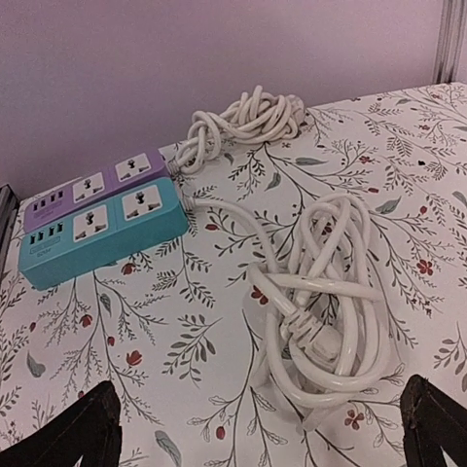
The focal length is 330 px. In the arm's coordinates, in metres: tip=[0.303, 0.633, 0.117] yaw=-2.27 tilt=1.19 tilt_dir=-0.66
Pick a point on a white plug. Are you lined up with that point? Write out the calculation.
White plug: pixel (319, 344)
Where the gripper would land if it went straight down: (279, 441)
Gap right in the picture ≈ 0.025 m
Gap up in the picture ≈ 0.040 m
Picture right, in the arm's axes = (cos(yaw), sin(yaw)) = (cos(-2.27), sin(-2.27)) = (-0.644, -0.765)
Picture up, in the arm's axes = (-sin(yaw), cos(yaw)) = (0.765, -0.644)
Move = gap right * picture right + gap up * picture up = 0.025 * (-0.644, -0.765) + 0.040 * (0.765, -0.644) = (0.015, -0.045) m
Goal = tip + move = (0.303, 0.633) + (0.015, -0.045) = (0.318, 0.588) m
Length of the move = sqrt(0.015^2 + (-0.045)^2) = 0.047 m
Lined up (within 0.02 m)? 0.047 >= 0.02, so no
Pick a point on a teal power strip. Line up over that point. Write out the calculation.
Teal power strip: pixel (104, 232)
Where the gripper would land if it went straight down: (279, 441)
Gap right in the picture ≈ -0.131 m
Gap up in the picture ≈ 0.150 m
Picture right, in the arm's axes = (cos(yaw), sin(yaw)) = (cos(-2.27), sin(-2.27)) = (-0.644, -0.765)
Picture up, in the arm's axes = (-sin(yaw), cos(yaw)) = (0.765, -0.644)
Move = gap right * picture right + gap up * picture up = -0.131 * (-0.644, -0.765) + 0.150 * (0.765, -0.644) = (0.199, 0.004) m
Goal = tip + move = (0.303, 0.633) + (0.199, 0.004) = (0.502, 0.637) m
Length of the move = sqrt(0.199^2 + 0.004^2) = 0.199 m
Lined up already (within 0.02 m)? 0.199 >= 0.02, so no
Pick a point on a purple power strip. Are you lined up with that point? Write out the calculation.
Purple power strip: pixel (100, 183)
Where the gripper would land if it went straight down: (279, 441)
Gap right in the picture ≈ -0.159 m
Gap up in the picture ≈ 0.217 m
Picture right, in the arm's axes = (cos(yaw), sin(yaw)) = (cos(-2.27), sin(-2.27)) = (-0.644, -0.765)
Picture up, in the arm's axes = (-sin(yaw), cos(yaw)) = (0.765, -0.644)
Move = gap right * picture right + gap up * picture up = -0.159 * (-0.644, -0.765) + 0.217 * (0.765, -0.644) = (0.268, -0.018) m
Goal = tip + move = (0.303, 0.633) + (0.268, -0.018) = (0.571, 0.615) m
Length of the move = sqrt(0.268^2 + (-0.018)^2) = 0.269 m
Lined up (within 0.02 m)? 0.269 >= 0.02, so no
